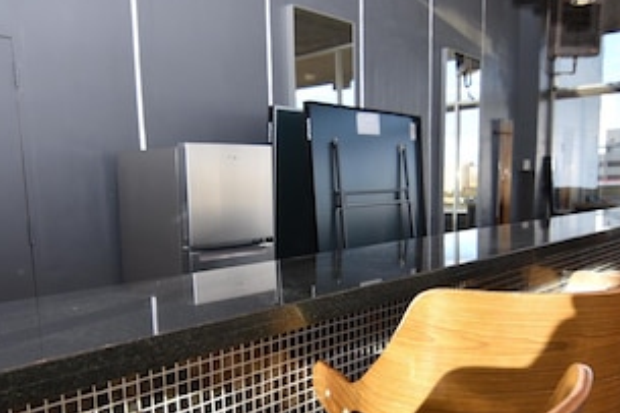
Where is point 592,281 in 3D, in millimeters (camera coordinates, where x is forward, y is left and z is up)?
(2280, -977, -268)

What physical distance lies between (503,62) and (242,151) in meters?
4.98

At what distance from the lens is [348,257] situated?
5.94ft

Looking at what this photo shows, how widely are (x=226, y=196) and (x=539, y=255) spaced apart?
6.34 ft

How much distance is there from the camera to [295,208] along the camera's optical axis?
4253 mm

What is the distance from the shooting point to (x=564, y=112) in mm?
8875

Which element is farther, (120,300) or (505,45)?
(505,45)

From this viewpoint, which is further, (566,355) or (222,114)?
(222,114)

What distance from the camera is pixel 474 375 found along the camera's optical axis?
125 centimetres

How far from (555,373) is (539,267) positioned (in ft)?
4.75

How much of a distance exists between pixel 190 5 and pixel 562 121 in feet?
20.3

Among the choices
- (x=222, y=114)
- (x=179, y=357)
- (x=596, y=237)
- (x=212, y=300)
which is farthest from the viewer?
(x=222, y=114)

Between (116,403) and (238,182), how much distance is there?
8.73 feet

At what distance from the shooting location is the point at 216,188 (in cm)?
352

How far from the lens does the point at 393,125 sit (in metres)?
4.87

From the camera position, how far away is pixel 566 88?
346 inches

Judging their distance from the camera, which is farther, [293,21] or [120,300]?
[293,21]

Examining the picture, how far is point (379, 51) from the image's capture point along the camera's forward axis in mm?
5728

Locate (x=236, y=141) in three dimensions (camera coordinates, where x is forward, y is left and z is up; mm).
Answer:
(4462, 500, 424)

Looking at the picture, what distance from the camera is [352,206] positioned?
4.23 meters

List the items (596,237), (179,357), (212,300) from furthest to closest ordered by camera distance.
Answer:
1. (596,237)
2. (212,300)
3. (179,357)

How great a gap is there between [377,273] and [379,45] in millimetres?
4557

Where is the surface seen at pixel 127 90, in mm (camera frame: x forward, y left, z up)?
(3792, 1051, 648)
